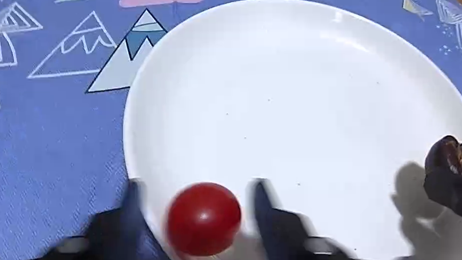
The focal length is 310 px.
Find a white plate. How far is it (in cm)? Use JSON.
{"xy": [307, 96], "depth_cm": 21.6}
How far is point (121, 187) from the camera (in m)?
0.175
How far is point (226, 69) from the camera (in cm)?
22.4
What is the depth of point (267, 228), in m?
0.090
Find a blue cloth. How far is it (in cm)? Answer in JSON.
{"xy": [9, 103], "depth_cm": 21.5}
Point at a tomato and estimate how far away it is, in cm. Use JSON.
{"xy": [204, 216], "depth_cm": 10.0}
